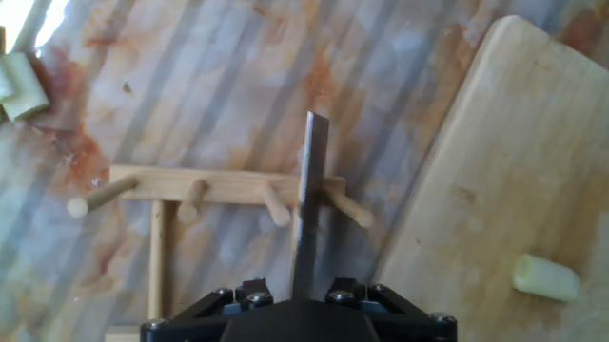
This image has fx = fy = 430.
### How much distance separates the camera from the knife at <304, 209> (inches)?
Measured from the camera, the knife at <304, 209> is 8.9 inches away.

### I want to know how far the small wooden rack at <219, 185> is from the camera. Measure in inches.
The camera sees the small wooden rack at <219, 185> at a depth of 11.4 inches.

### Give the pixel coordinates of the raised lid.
I can't tell, because I don't see any raised lid.

